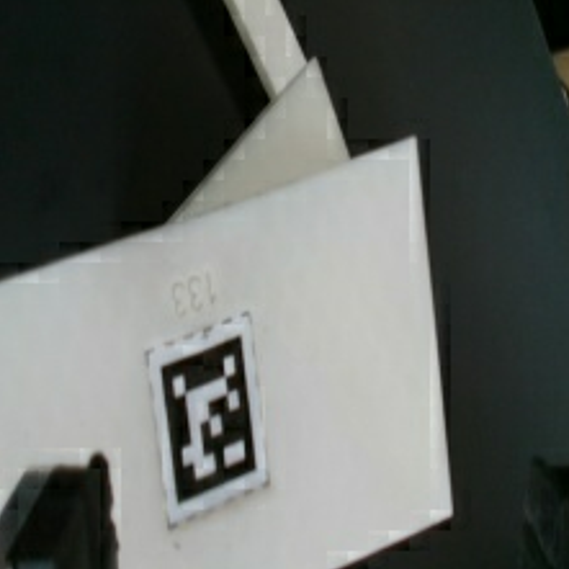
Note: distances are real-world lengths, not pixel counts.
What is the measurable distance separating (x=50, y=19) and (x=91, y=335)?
195 mm

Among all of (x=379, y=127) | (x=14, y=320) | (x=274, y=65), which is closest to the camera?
(x=14, y=320)

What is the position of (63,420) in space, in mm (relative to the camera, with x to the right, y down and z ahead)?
(-51, 18, 95)

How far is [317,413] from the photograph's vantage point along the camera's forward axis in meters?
0.10

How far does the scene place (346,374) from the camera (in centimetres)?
10.3

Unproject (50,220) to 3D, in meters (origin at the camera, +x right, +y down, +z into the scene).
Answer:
(-0.141, -0.022, 0.247)

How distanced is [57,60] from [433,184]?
9.52 inches

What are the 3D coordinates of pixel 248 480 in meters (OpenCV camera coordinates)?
(-0.009, 0.027, 0.101)

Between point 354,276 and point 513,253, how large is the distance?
243mm

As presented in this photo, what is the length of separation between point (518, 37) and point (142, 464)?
0.969ft

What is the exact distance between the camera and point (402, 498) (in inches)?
4.20

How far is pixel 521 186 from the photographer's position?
29.0 cm

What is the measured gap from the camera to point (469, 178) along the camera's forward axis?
284 millimetres

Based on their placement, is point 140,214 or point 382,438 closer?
point 382,438

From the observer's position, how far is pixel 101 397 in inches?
3.75

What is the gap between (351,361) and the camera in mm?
103

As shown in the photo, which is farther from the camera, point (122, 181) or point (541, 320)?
point (541, 320)

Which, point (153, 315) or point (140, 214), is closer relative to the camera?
point (153, 315)

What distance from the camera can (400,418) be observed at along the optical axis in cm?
10.5

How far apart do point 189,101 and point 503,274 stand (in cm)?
22.9

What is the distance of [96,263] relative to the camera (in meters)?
0.09

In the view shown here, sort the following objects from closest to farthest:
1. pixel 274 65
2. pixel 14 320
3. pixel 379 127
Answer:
pixel 14 320 < pixel 274 65 < pixel 379 127

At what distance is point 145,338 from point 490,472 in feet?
0.95
